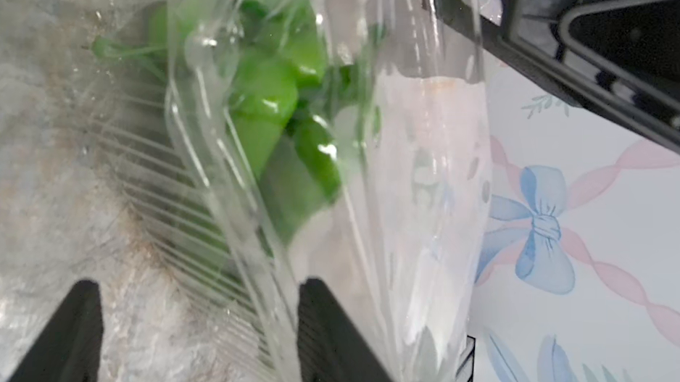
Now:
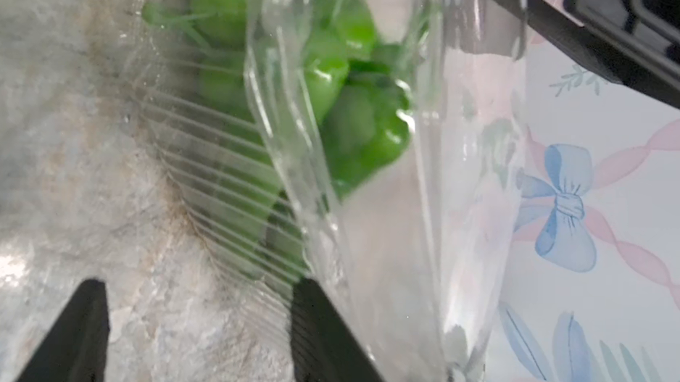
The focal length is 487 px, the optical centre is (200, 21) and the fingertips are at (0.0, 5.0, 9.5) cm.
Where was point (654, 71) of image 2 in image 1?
[589, 97]
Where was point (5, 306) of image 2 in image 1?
out of view
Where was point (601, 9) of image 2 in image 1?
[533, 40]
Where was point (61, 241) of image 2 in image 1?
[15, 278]
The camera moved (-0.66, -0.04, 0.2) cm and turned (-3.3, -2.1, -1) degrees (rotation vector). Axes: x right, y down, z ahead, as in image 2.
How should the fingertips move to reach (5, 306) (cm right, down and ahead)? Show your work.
Match in image 1: out of view, so can't triangulate
Estimated depth ≈ 10.5 cm
Right of the camera ≈ -4.2 cm
Down from the camera ≈ 5.8 cm
Offset = (right, down, depth) − fingertips = (-4.2, 5.8, 10.5) − (0.0, 5.0, 9.5) = (-4.2, 0.8, 1.0) cm
Between the fingers? maybe
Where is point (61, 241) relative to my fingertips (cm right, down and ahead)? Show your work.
Match in image 1: (15, 278)
Lens distortion: small
Without the rotation = (15, 278) rotated by (3.3, 2.1, 1) degrees = (36, 237)
Parallax in x = 36 − 61 = -25 px
Pixels from centre = 36 − 200 = -164 px
Depth = (focal length × move right − pixels from centre × move ahead) ÷ parallax = (487 × (-0.66) − (-164) × 0.2) ÷ (-25) = (-321.42 − (-32.8)) ÷ (-25) = -288.62 ÷ (-25) = 11.5 cm
Right of the camera ≈ -3.3 cm
Down from the camera ≈ 4.9 cm
Offset = (right, down, depth) − fingertips = (-3.3, 4.9, 11.5) − (0.0, 5.0, 9.5) = (-3.3, -0.1, 2.0) cm
Between the fingers? no
